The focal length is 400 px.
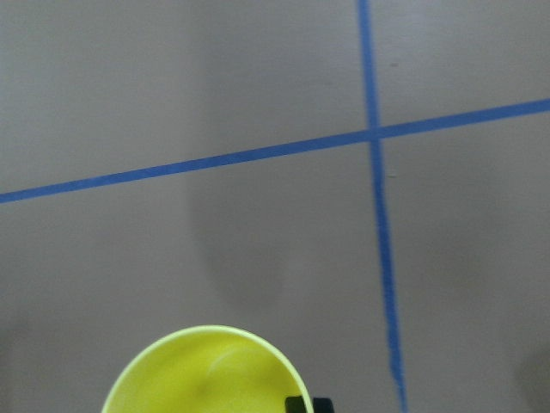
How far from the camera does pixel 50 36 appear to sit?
424 millimetres

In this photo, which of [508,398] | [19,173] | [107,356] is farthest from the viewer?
[19,173]

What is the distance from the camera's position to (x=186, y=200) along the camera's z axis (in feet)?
1.209

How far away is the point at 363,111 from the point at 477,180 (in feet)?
0.350

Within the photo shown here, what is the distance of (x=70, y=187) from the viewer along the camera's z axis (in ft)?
1.308

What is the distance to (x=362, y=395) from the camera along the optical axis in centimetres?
31.7

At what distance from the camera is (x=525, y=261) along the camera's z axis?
300 mm

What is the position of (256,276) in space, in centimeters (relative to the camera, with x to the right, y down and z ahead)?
(-1.6, 6.2, 34.6)

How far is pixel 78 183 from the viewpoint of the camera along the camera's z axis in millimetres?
397

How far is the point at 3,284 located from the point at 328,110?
36.9 cm

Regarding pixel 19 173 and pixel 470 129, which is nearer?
pixel 470 129

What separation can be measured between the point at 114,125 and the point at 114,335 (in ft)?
0.665

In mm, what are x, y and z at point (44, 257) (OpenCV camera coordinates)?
(-232, 53, 397)

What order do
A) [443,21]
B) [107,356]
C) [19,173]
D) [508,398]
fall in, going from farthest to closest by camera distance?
[19,173] → [107,356] → [443,21] → [508,398]

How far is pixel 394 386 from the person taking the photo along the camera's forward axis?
12.29 inches

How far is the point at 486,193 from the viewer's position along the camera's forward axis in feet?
1.020

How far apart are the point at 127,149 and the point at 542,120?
361 mm

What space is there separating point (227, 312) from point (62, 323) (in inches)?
6.69

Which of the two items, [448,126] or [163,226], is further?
[163,226]

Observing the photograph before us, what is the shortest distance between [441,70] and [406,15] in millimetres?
57

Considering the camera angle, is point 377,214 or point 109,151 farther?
point 109,151

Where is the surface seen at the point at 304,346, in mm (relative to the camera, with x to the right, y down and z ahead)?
(25, 118, 331)

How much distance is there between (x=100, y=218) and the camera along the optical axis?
1.270ft
